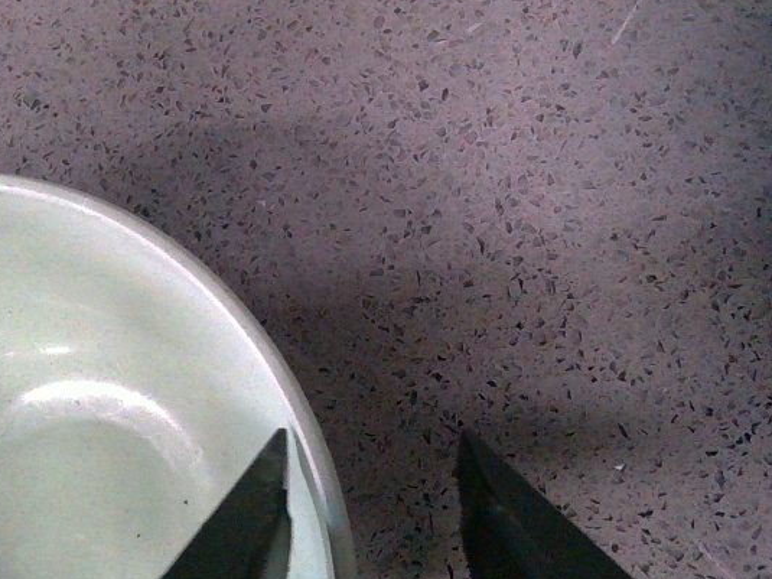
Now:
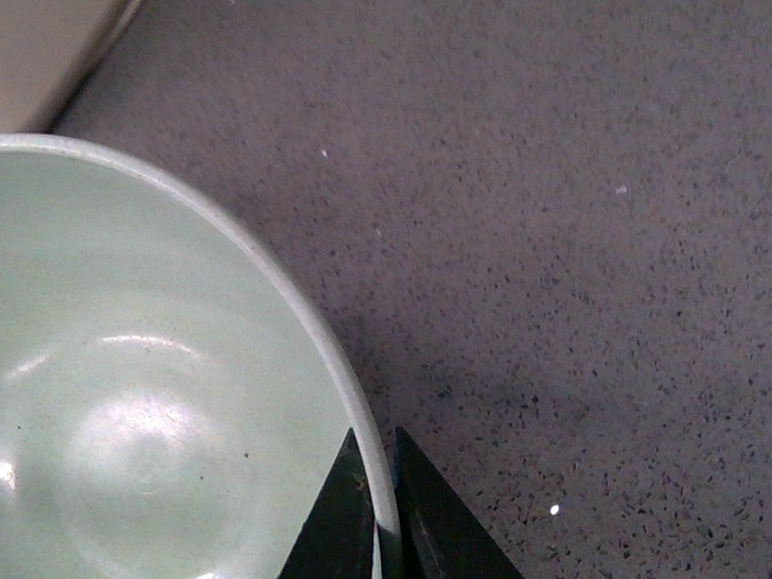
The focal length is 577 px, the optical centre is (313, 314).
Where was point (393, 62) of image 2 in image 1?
out of view
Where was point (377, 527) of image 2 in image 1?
on the gripper
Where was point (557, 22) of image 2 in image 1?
out of view
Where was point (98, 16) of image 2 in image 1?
out of view
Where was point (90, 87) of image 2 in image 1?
out of view
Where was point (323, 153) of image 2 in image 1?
out of view
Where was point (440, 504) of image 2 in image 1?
on the gripper
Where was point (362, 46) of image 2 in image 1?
out of view
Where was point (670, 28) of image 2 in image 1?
out of view
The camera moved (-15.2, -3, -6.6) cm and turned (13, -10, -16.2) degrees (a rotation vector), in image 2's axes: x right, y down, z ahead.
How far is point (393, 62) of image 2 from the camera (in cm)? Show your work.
Same point in image 1: out of view, so can't triangulate
Depth by eye ≈ 33.1 cm
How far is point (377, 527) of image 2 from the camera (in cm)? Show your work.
Same point in image 1: it moves with the camera, so can't triangulate
Depth by eye ≈ 8.1 cm
